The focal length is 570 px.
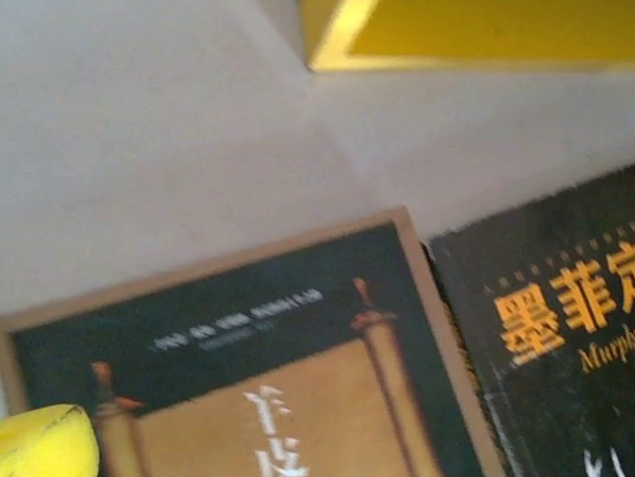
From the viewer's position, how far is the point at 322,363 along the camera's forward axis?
20.2 centimetres

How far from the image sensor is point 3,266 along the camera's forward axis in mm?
199

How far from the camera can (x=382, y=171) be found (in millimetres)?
238

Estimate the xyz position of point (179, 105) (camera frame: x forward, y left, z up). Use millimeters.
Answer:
(223, 53, 51)

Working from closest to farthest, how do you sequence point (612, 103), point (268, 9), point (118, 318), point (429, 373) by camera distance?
point (118, 318) → point (429, 373) → point (268, 9) → point (612, 103)

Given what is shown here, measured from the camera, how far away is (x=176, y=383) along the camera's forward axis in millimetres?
190

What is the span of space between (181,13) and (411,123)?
10.4 centimetres

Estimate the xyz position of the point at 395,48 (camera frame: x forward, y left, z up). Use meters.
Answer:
(0.238, -0.033, 0.081)

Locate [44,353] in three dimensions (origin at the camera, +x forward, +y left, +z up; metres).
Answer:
(0.183, 0.083, -0.035)

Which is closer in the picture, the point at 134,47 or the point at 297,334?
the point at 297,334

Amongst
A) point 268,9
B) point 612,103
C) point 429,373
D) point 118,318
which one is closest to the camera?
point 118,318

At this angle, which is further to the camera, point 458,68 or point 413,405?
point 458,68

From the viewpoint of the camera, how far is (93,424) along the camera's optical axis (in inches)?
7.22

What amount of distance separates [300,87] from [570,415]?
17.3 cm

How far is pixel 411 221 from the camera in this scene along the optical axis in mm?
220

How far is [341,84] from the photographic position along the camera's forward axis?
0.241 m

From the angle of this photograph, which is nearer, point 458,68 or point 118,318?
point 118,318

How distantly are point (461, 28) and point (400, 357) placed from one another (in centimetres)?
14.8

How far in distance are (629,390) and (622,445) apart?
0.023 metres

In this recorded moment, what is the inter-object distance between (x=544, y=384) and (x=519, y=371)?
12mm

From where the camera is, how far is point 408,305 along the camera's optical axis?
0.699 feet

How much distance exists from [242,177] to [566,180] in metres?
0.150

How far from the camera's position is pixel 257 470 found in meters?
0.191
